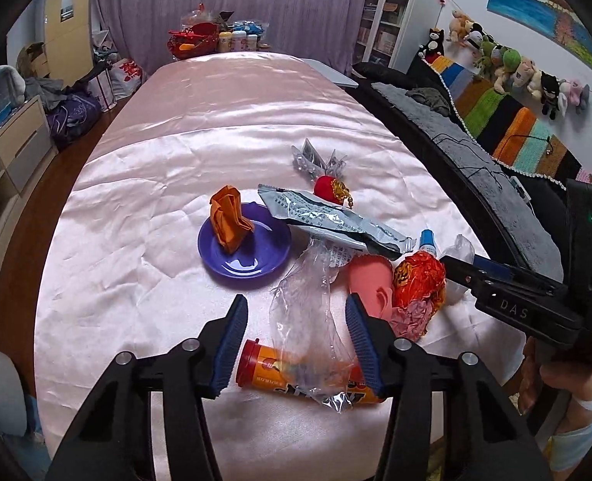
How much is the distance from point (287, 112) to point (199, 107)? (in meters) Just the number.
0.161

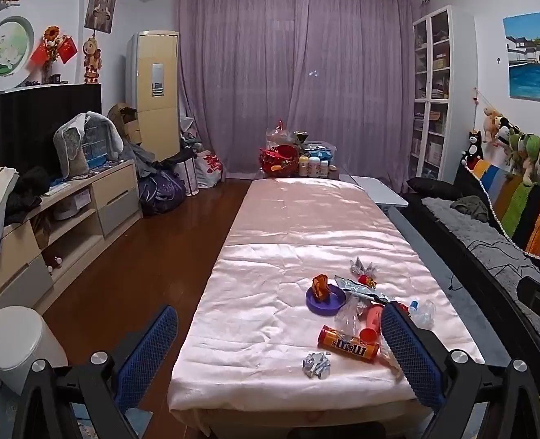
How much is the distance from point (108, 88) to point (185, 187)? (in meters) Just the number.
1.333

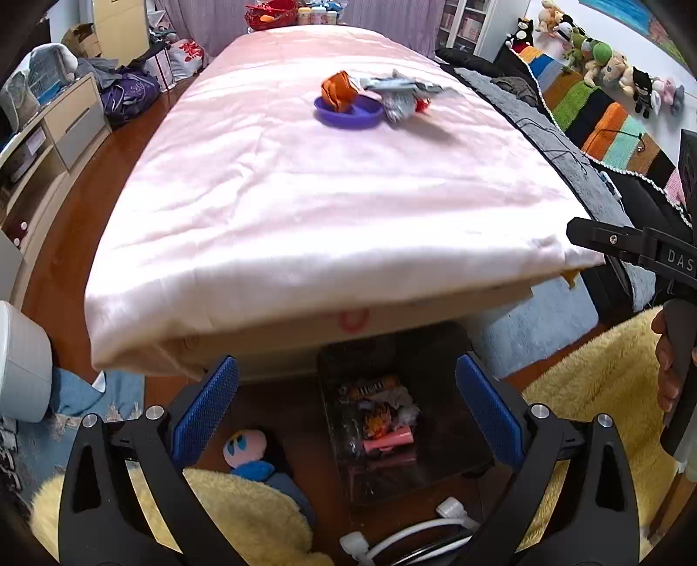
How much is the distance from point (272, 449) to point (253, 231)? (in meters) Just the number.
0.404

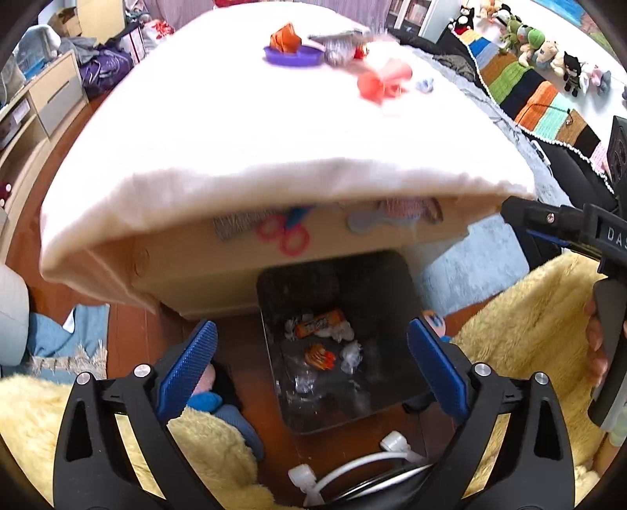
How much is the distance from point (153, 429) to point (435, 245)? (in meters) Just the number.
0.403

